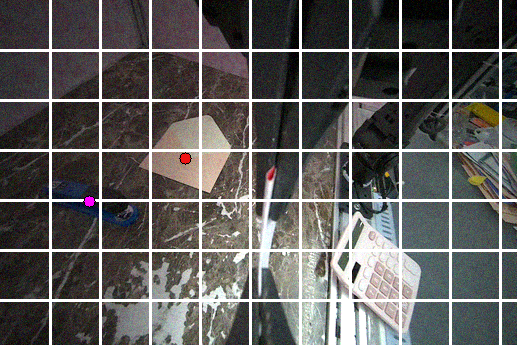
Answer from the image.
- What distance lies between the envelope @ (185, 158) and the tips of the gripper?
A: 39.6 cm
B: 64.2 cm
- A
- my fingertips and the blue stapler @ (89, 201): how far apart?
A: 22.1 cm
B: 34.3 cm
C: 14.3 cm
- B
